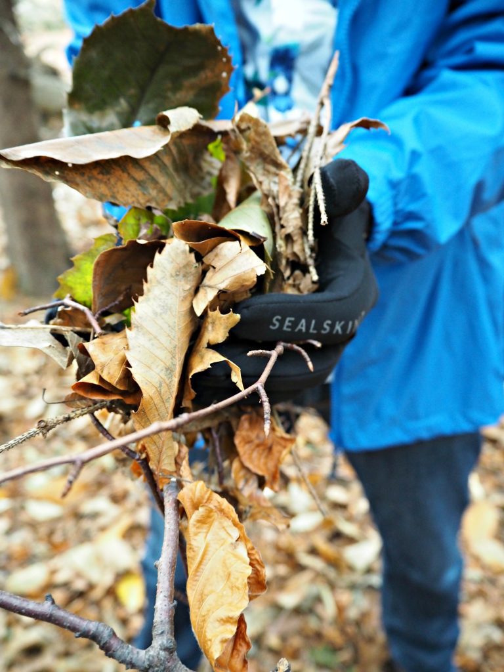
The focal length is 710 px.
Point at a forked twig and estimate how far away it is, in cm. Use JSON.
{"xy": [67, 305], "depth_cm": 38.1}
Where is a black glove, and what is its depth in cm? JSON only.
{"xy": [310, 308], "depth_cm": 38.4}
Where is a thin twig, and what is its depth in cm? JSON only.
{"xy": [167, 571], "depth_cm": 29.1}
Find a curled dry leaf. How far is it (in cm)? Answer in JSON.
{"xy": [163, 344], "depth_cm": 34.9}
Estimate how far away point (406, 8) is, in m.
0.490
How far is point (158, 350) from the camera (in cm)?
34.8
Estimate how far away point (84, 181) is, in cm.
37.0
